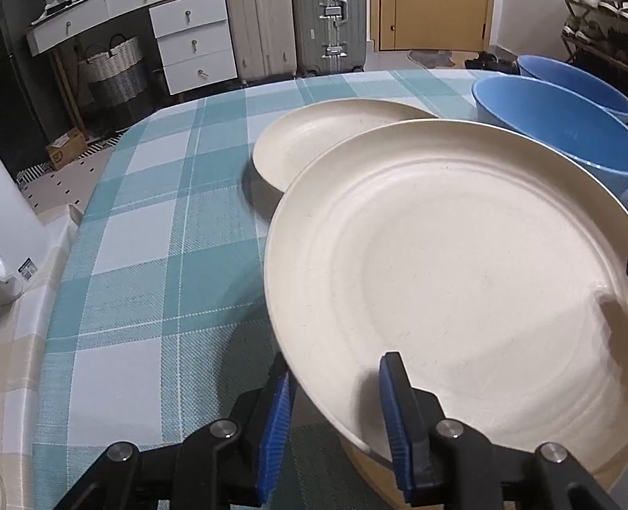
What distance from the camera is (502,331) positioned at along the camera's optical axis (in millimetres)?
140

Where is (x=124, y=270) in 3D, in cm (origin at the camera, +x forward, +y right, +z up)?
(31.8, -19.2, -1.3)

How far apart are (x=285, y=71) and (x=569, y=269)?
2.155 metres

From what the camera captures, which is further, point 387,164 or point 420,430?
point 387,164

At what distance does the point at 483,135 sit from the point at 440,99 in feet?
1.372

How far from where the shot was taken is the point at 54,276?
0.497 m

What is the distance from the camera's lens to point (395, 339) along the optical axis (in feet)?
0.474

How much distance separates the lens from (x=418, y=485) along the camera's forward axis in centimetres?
5.8

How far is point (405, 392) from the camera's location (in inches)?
3.40

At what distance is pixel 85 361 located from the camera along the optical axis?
250 millimetres

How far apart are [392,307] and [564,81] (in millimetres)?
587

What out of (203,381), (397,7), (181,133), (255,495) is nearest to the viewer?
(255,495)

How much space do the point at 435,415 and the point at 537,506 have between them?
3.6 centimetres

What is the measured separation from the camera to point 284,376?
100 millimetres

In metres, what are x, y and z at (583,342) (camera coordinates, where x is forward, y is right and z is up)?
(0.130, 0.132, -0.042)

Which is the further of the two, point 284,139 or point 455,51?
point 455,51

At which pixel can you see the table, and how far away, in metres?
(148, 232), 0.352 metres

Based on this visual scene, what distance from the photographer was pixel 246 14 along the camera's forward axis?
162.6cm
